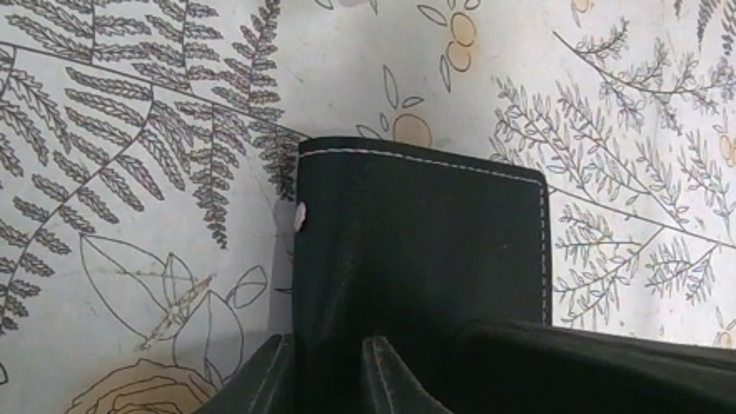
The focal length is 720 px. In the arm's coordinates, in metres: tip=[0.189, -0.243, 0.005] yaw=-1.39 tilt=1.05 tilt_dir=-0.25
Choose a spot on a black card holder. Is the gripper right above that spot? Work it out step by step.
Black card holder: pixel (424, 237)
Where the gripper would land: (326, 351)
Gap right in the picture ≈ 0.025 m
Gap up in the picture ≈ 0.025 m
Picture right, in the arm's axes = (cos(yaw), sin(yaw)) = (cos(-1.39), sin(-1.39)) = (0.180, -0.984)
Picture up, in the arm's axes = (-sin(yaw), cos(yaw)) = (0.984, 0.180)
Move = gap right · picture right + gap up · picture up = 0.025 · (0.180, -0.984) + 0.025 · (0.984, 0.180) = (0.029, -0.020) m
New position = tip + move = (0.189, -0.243) + (0.029, -0.020) = (0.218, -0.263) m
Length of the move = √(0.029² + (-0.020)²) = 0.035 m
Lined up (within 0.02 m)? 0.035 ≥ 0.02, so no
